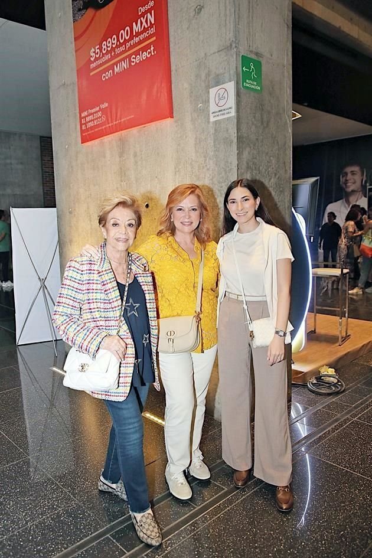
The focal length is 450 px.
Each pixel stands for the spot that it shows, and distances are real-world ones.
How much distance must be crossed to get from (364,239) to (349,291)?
3.51 ft

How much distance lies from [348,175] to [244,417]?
1070 centimetres

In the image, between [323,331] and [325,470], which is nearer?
[325,470]

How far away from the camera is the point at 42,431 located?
3.14 m

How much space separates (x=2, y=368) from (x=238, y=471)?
311 centimetres

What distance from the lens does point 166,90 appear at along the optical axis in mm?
3322

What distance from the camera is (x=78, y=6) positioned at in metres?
4.16

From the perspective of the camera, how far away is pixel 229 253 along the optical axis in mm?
2303

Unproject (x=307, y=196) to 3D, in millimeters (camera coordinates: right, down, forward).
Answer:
(1195, -810, 4445)

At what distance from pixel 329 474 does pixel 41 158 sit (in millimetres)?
13162

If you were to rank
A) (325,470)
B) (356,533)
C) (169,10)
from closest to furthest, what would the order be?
(356,533)
(325,470)
(169,10)

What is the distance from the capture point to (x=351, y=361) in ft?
14.8

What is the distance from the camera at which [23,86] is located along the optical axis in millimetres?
8734

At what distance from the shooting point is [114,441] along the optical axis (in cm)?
221

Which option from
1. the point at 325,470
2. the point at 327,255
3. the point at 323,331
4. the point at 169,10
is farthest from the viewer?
the point at 327,255

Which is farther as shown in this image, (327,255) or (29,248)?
(327,255)

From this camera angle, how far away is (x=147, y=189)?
12.0ft

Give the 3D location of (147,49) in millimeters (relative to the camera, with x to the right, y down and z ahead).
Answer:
(-292, -1731, 3428)

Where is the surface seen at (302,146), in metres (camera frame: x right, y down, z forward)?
(3.27, -3.75, 12.80)

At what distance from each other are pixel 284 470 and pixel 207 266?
110 centimetres

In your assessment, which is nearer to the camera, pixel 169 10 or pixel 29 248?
pixel 169 10

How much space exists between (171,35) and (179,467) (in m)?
2.89

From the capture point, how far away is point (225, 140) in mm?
2982
